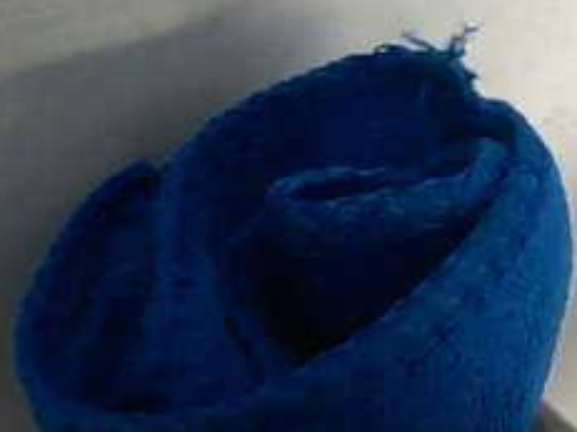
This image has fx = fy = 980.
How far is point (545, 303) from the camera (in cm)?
10.5
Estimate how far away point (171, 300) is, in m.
0.098
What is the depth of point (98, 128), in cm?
11.6
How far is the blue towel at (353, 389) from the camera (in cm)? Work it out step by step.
Real size ≈ 5.4 cm
Edge pixels: (21, 368), (537, 401)
Size in the image = √((537 - 21)² + (401 - 368)²) = 517 px
Distance = focal length · real size / size in the image = 980 · 5.4 / 517 = 10.2 cm
